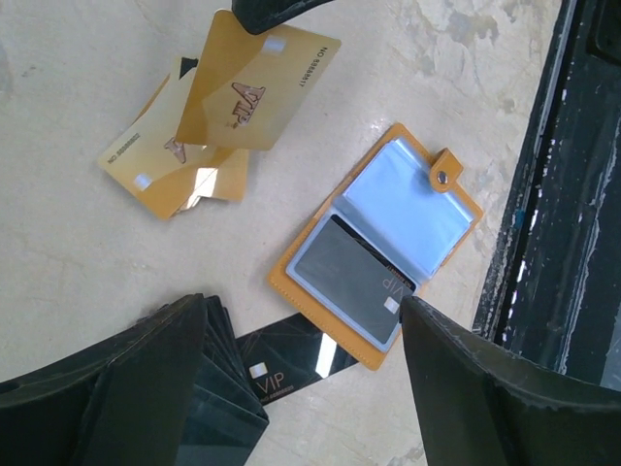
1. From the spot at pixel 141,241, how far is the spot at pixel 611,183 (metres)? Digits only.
0.395
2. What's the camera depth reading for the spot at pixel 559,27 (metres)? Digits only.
0.358
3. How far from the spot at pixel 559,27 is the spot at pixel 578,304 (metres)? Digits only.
0.244
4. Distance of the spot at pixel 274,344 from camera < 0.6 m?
yes
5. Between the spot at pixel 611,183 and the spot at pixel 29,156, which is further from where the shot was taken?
spot at pixel 611,183
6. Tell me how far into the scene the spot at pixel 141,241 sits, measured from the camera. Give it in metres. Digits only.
0.278
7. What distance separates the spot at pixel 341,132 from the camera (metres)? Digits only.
0.311
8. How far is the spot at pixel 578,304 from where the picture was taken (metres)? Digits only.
0.355
